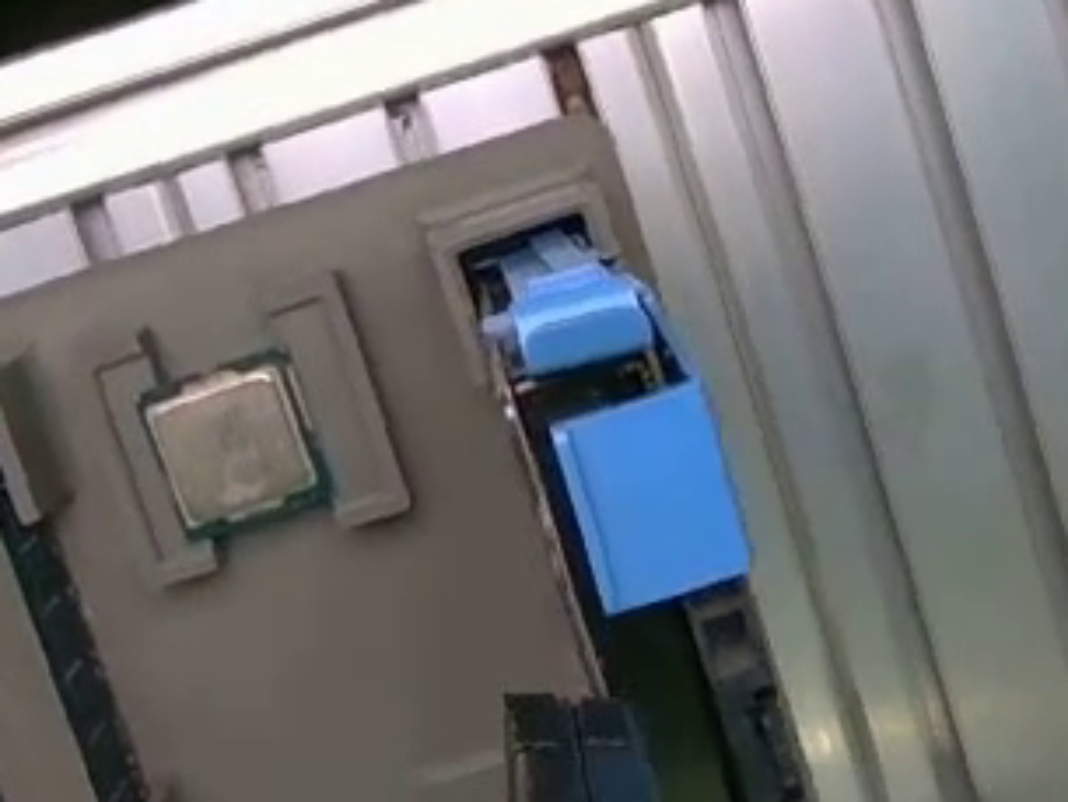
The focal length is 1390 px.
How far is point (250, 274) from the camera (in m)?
0.326
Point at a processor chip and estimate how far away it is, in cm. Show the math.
Position in the image: (236, 457)
Endpoints: (209, 376), (254, 516)
Apparent size = √((254 - 209)² + (516 - 376)²) = 147 px
Physical size ≈ 3.4 cm
Distance = focal length × physical size / apparent size = 1390 × 3.4 / 147 = 32.1 cm
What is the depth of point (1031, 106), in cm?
33.5
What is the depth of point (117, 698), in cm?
33.5
